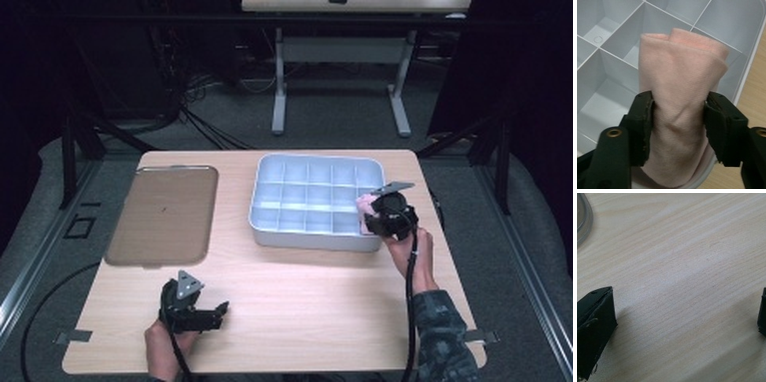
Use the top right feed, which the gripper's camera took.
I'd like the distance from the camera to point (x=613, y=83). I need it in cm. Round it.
~20 cm
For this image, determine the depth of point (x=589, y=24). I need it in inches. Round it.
~9 in
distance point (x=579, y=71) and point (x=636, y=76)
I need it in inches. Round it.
~2 in
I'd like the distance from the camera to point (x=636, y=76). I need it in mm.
~170 mm
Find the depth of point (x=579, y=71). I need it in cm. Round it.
~15 cm
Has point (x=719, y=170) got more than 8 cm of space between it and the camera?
Yes
